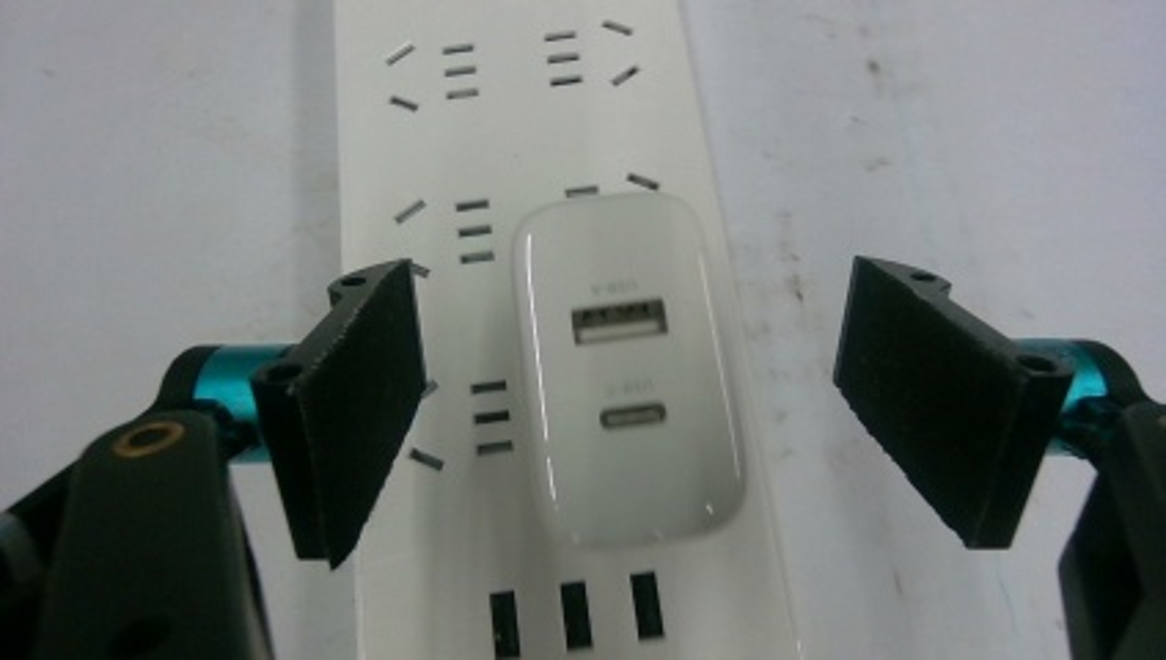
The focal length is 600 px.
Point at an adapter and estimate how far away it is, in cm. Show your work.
Pixel: (636, 455)
Endpoints: (605, 198), (647, 539)
Apparent span = sqrt((647 - 605)^2 + (539 - 198)^2) = 344 px
Physical span ≈ 7.3 cm
Depth = focal length * physical span / apparent span = 600 * 7.3 / 344 = 12.7 cm
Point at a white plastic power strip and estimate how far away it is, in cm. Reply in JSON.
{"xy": [521, 105], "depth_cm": 14.2}
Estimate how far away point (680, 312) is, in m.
0.127
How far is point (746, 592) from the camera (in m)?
0.116
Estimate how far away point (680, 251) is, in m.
0.130
